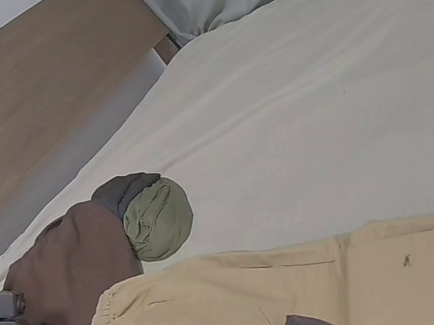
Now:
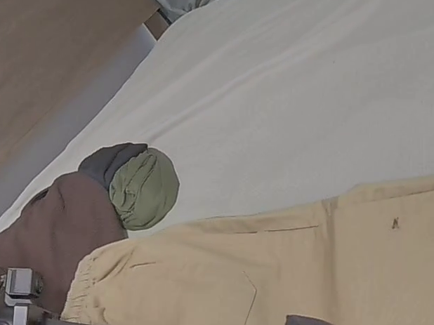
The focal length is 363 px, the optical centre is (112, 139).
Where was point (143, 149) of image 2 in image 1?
[156, 179]
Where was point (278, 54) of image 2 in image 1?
[288, 83]
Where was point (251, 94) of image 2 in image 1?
[262, 124]
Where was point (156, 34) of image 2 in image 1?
[165, 58]
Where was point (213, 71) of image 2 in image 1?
[224, 99]
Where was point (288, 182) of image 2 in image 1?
[301, 216]
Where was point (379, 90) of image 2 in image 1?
[390, 123]
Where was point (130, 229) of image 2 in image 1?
[145, 261]
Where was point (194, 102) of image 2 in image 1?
[206, 131]
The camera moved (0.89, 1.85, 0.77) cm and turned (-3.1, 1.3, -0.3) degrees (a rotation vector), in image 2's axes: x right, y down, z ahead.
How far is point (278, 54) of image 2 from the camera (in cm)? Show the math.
Match in image 1: (288, 83)
Lens distortion: too large to triangulate
Depth ≈ 60.0 cm
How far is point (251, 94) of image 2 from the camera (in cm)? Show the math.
Match in image 1: (262, 124)
Lens distortion: too large to triangulate
Depth ≈ 56.7 cm
